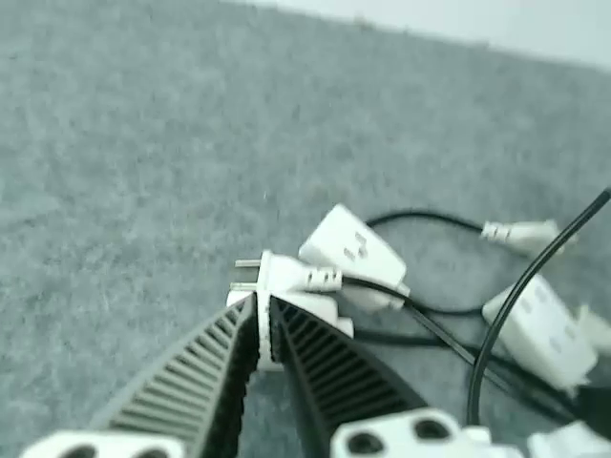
pixel 268,162/pixel 363,235 farther from lens = pixel 268,162
pixel 367,306/pixel 579,57 farther from lens = pixel 579,57
pixel 478,281/pixel 292,18 farther from lens = pixel 292,18
estimated 3D distance, pixel 478,281 to pixel 367,306 (centimeters) = 7.4
